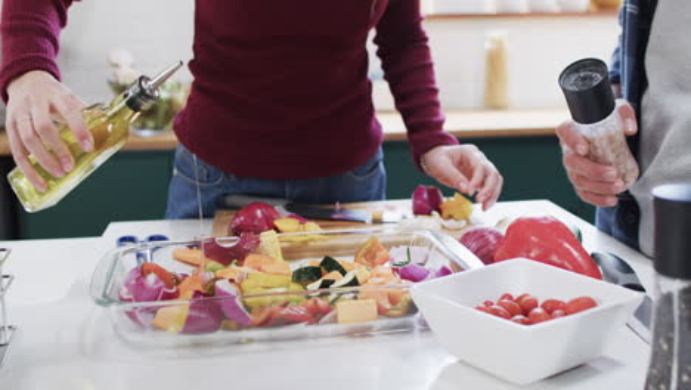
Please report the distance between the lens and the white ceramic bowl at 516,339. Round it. Maybe 97 cm.
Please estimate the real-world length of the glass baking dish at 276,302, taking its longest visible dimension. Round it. I make the glass baking dish at 276,302 about 34 cm.
